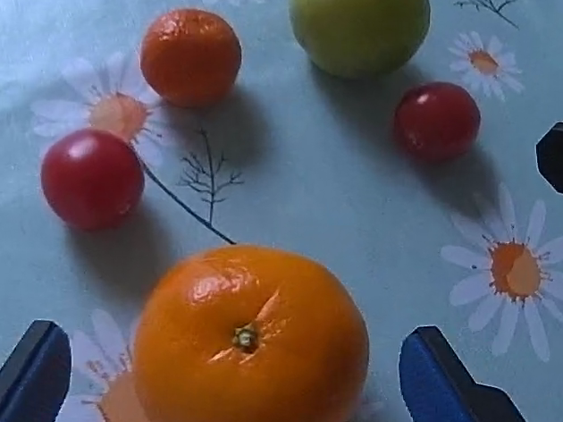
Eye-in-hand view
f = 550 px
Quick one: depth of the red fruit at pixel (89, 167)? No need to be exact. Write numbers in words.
six inches
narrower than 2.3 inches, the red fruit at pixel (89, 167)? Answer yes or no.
yes
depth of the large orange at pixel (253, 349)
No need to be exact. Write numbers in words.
five inches
